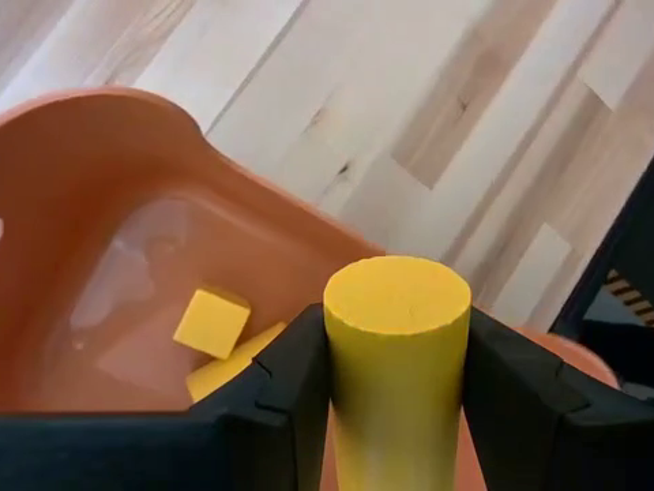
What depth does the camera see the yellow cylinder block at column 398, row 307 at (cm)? Estimated at 8.2 cm.
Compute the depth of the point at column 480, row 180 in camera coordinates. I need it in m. Its depth is about 0.298 m.
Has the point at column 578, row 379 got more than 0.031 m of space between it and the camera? yes
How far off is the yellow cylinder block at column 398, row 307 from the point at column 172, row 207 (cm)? I get 19.4 cm.
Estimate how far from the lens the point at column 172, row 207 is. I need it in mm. The camera is 247 mm from the point at column 172, row 207.
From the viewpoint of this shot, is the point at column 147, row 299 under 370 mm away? yes
